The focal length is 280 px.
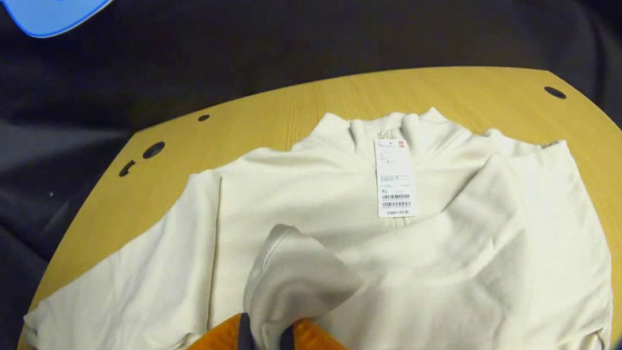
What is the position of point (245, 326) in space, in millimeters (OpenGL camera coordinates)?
(-30, -86, -112)

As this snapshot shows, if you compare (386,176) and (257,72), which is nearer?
(386,176)

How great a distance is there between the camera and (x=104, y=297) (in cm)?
23.0

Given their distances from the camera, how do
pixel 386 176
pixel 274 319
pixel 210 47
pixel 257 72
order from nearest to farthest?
pixel 274 319 < pixel 386 176 < pixel 210 47 < pixel 257 72

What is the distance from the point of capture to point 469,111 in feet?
1.178

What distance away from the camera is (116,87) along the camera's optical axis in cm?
41.0

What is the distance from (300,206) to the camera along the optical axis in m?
0.264

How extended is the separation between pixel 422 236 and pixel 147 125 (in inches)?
23.07

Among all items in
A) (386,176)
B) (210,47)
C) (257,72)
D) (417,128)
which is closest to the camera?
(386,176)

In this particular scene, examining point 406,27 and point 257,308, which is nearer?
point 257,308

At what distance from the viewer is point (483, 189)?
22.1 cm

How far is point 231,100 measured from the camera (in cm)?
52.5

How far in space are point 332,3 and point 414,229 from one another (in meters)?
0.402

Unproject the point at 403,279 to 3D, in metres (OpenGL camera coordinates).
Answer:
(0.073, -0.085, -0.180)

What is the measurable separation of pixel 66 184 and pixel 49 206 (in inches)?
3.42

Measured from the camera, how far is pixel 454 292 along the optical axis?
0.545 ft

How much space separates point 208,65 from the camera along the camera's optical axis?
1.426 ft

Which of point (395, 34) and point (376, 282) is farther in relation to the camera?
point (395, 34)

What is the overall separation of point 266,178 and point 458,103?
337 mm

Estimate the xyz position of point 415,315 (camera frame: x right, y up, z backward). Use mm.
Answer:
(81, -109, -160)

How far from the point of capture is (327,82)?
1.645 feet

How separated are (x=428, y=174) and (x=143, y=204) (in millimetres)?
402

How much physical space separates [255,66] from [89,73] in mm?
331
